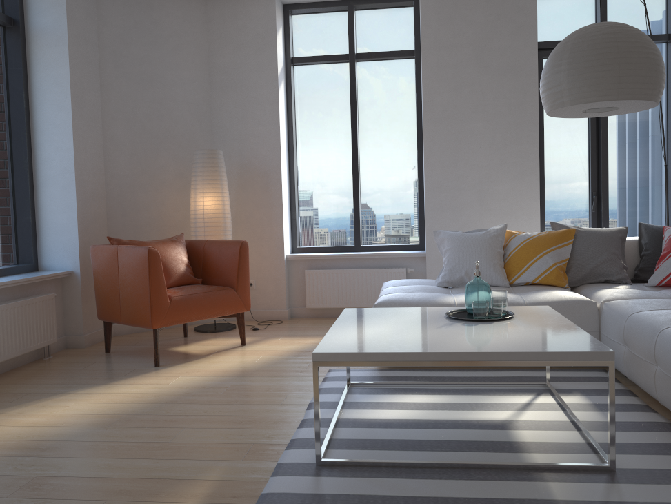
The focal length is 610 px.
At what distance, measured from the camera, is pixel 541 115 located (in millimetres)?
5698

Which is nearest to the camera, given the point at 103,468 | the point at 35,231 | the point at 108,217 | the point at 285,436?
the point at 103,468

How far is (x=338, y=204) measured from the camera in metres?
6.04

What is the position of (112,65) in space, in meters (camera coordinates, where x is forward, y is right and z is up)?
(5.12, -1.87, 1.56)

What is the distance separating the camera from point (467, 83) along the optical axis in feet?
17.6

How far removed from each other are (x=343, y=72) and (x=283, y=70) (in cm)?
60

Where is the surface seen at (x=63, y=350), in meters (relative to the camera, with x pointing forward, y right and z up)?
(4.68, -2.07, -0.75)

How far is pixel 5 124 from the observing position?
460 centimetres

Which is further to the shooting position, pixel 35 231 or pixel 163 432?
pixel 35 231

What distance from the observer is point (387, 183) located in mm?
5972

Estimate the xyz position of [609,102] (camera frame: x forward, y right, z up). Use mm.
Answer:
(2943, 1330, 723)

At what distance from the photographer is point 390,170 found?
5.96 meters

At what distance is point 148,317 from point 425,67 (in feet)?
10.5

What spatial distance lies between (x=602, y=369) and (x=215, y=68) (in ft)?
13.6

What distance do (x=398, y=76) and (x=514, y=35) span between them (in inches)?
44.7

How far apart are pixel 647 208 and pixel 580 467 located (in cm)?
419

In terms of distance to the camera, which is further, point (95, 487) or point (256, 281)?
point (256, 281)

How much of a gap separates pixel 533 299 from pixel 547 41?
307cm

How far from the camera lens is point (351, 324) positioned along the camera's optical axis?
286cm

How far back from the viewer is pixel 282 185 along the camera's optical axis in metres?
5.65

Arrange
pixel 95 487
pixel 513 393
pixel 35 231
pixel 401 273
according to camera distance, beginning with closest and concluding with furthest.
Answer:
pixel 95 487 < pixel 513 393 < pixel 35 231 < pixel 401 273

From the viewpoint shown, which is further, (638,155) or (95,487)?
(638,155)

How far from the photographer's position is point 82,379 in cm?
379
